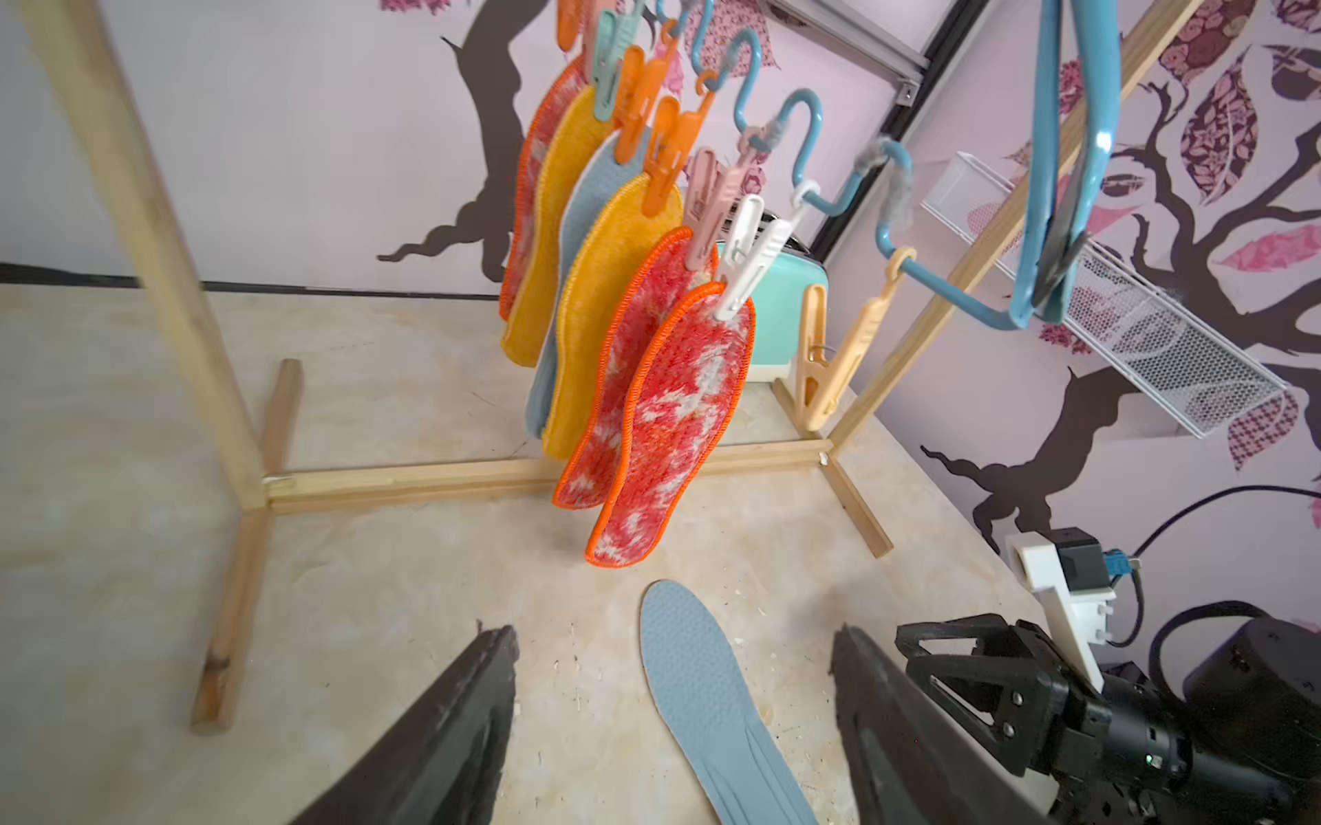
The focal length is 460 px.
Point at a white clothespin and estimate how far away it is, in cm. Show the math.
Position in the image: (745, 265)
Edge pixels: (731, 227), (775, 256)
Apparent size = sqrt((775 - 731)**2 + (256 - 227)**2) = 53 px
Actual size ~ 2.7 cm
Depth = focal length * actual size / apparent size = 460 * 2.7 / 53 = 23.4 cm
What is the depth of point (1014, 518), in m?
0.718
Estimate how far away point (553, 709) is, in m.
0.330
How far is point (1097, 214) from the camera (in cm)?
60.2
